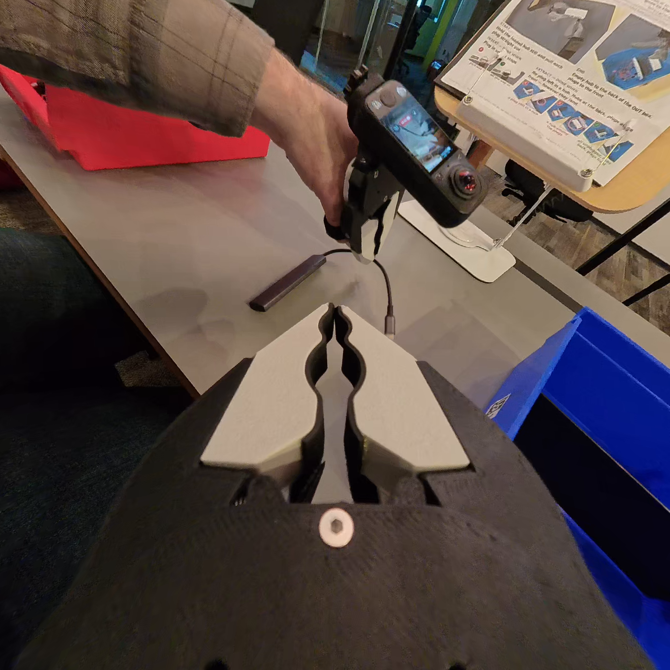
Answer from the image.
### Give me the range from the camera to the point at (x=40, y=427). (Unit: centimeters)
Looks like 21.8 cm.

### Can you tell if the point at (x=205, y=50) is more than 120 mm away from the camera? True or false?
true

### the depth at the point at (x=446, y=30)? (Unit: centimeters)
401.4 cm or so.

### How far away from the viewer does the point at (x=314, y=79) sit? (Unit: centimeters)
Somewhere near 330.0 cm.

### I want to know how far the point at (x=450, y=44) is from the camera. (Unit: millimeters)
About 4084 mm.

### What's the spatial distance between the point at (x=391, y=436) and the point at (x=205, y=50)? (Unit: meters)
Just about 0.265 m.

